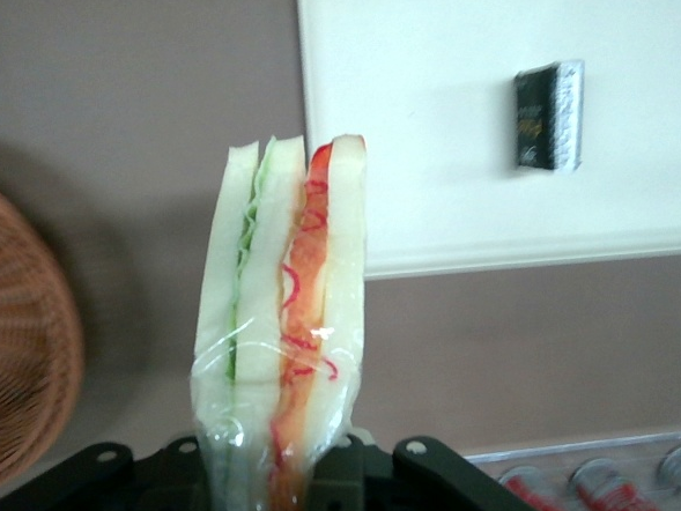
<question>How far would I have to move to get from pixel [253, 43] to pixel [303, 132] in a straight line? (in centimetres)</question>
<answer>7.4 cm</answer>
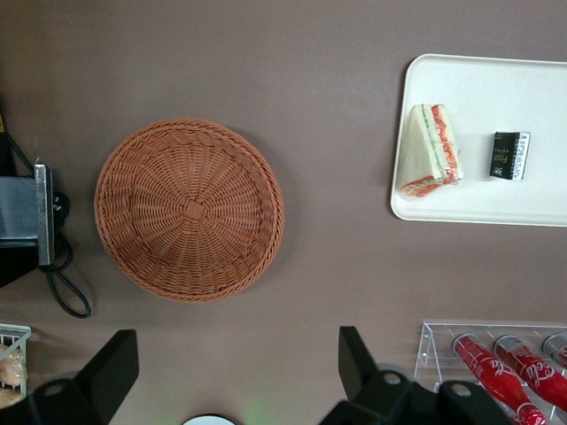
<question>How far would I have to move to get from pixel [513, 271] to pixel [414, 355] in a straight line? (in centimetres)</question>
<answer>24.3 cm</answer>
